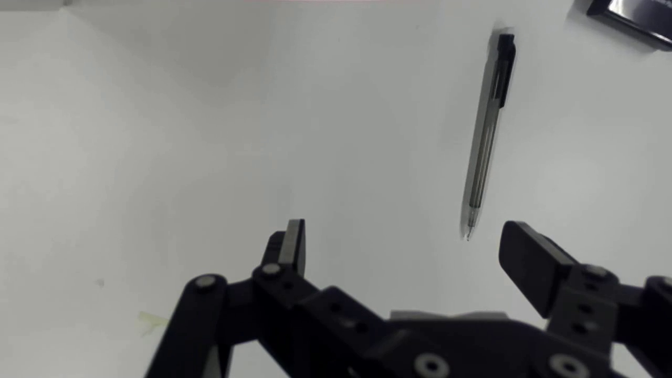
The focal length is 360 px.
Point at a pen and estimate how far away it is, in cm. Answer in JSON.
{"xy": [505, 45], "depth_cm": 22.6}
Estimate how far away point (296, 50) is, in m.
0.227
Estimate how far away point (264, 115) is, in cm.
24.1
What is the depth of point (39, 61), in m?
0.222
